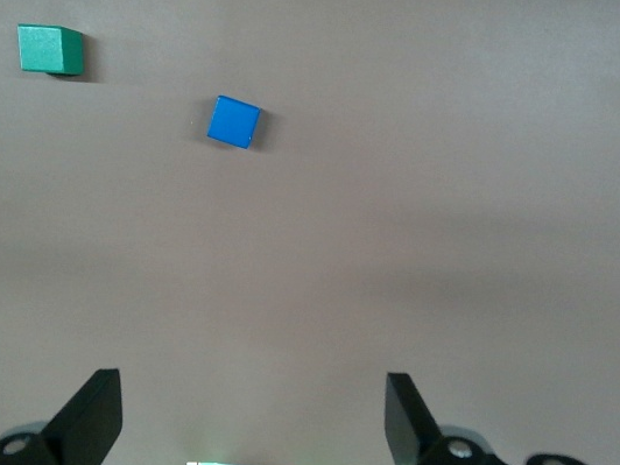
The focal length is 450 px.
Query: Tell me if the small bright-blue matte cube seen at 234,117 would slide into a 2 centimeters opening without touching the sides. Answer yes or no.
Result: No.
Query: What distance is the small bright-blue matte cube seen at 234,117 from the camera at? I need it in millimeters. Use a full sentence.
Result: From the lens, the small bright-blue matte cube seen at 234,117 is about 517 millimeters away.
